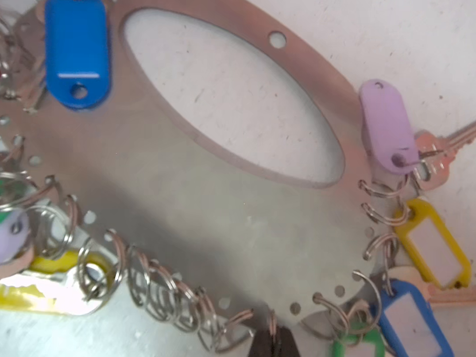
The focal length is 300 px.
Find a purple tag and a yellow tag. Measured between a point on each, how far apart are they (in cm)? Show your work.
Purple tag: at (393, 148), depth ~ 13.9 cm
Yellow tag: at (443, 264), depth ~ 14.0 cm
Offset across the image ~ 5.6 cm
Depth offset = 14.0 - 13.9 = 0.1 cm
Distance = sqrt(offset across the image**2 + depth offset**2) = sqrt(5.6**2 + 0.1**2) = 5.6 cm
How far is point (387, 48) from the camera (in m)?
0.155
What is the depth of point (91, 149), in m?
0.118
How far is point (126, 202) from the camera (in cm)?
11.8
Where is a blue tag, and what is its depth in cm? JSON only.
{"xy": [77, 21], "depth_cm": 12.0}
